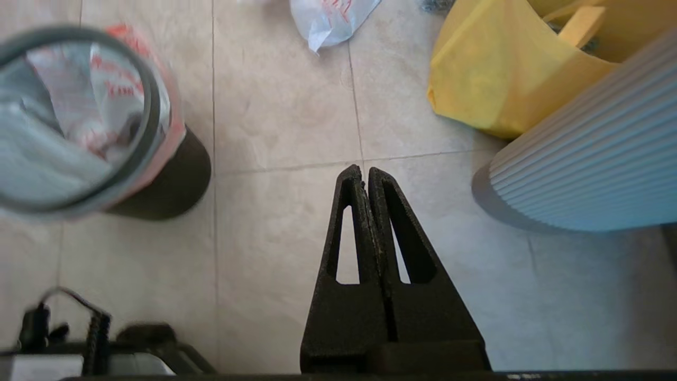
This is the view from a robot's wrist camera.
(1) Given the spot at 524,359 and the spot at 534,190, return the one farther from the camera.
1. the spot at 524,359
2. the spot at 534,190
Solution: 1.
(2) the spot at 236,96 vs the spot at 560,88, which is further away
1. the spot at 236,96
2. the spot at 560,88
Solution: 1.
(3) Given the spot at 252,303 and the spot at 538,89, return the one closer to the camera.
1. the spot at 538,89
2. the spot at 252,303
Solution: 1.
